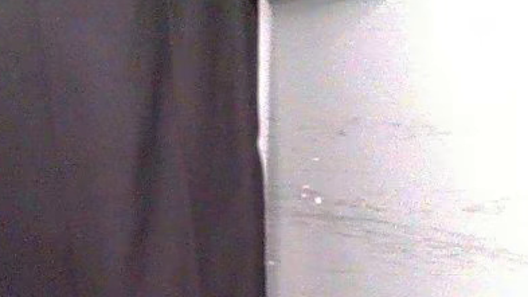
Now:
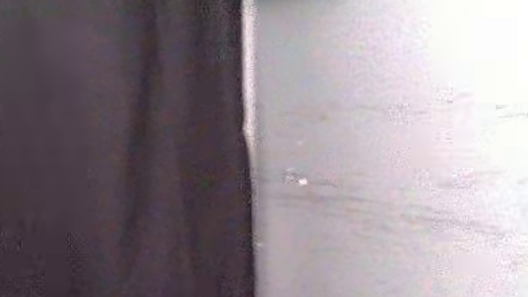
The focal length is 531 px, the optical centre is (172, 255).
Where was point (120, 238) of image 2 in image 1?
[125, 253]
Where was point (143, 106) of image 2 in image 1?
[152, 117]
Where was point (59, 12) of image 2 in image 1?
[68, 18]
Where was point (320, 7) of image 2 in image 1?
[341, 18]
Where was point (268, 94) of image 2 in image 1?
[283, 107]
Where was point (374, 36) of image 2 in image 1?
[398, 51]
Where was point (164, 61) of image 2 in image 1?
[176, 70]
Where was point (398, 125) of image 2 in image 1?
[422, 144]
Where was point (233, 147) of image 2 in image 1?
[245, 161]
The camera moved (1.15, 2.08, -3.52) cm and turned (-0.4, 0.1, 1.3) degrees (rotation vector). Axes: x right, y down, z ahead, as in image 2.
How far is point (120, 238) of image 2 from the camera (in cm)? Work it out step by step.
Match in image 1: (125, 253)
Lens distortion: small
With the camera's turn undone = (125, 253) rotated by (0.4, -0.1, -1.3) degrees = (124, 250)
Shift in y = 250 - 238 = 12 px
Pixels from centre = 250 - 255 = -5 px
Depth = (focal length * move down - pixels from centre * move ahead) / shift = (531 * 2.08 - (-5) * (-3.52)) / 12 = (1104.48 - 17.6) / 12 = 1086.88 / 12 = 90.6 cm
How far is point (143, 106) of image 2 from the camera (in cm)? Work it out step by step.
Match in image 1: (152, 117)
Lens distortion: small
With the camera's turn undone = (152, 117) rotated by (0.4, -0.1, -1.3) degrees = (148, 114)
Shift in y = 114 - 106 = 8 px, too small to triangulate
Depth ≈ 84.9 cm
